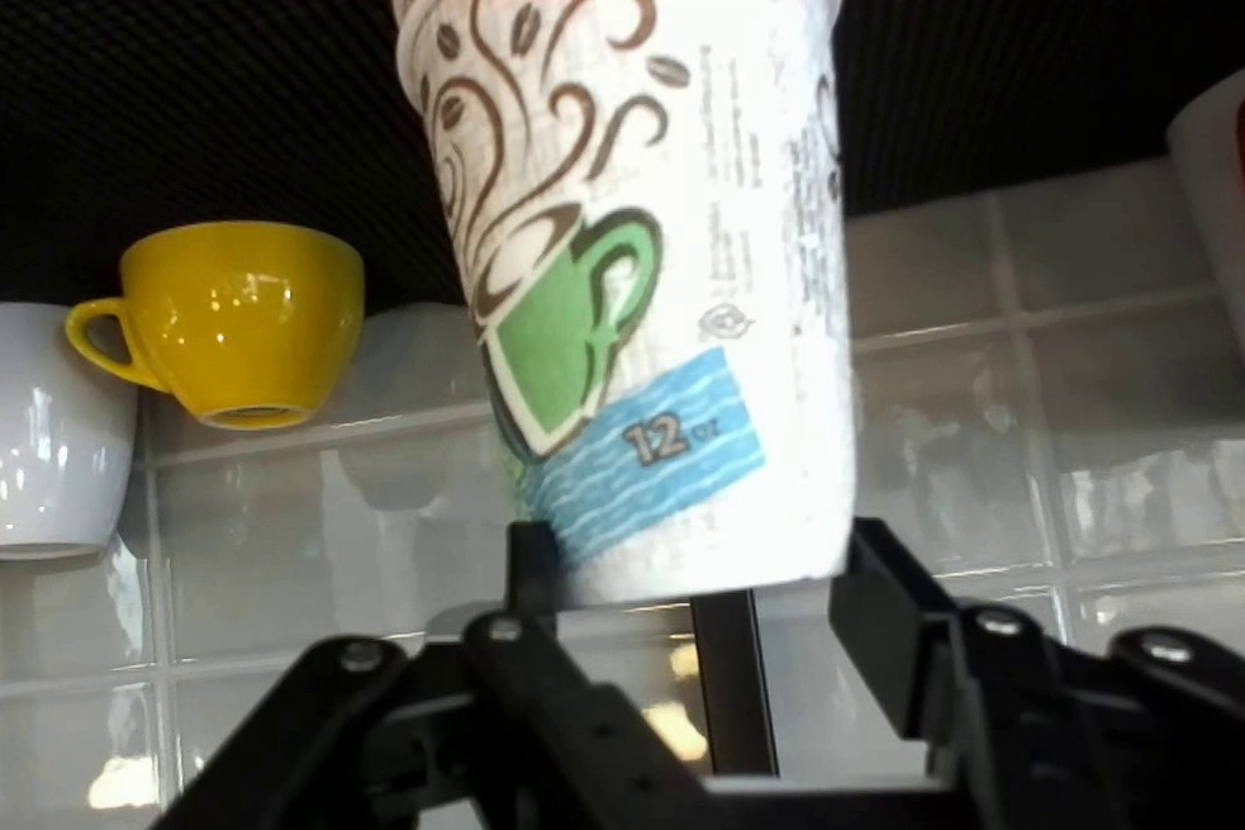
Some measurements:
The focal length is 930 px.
Does a tool sliding straight from the yellow ceramic cup at (238, 312) to the paper cup at (632, 118) move toward the image's right edge? yes
If the box drawn around the yellow ceramic cup at (238, 312) is expanded until it covers the paper cup at (632, 118) too, which vertical edge of the box stays where it was, the right or left one? left
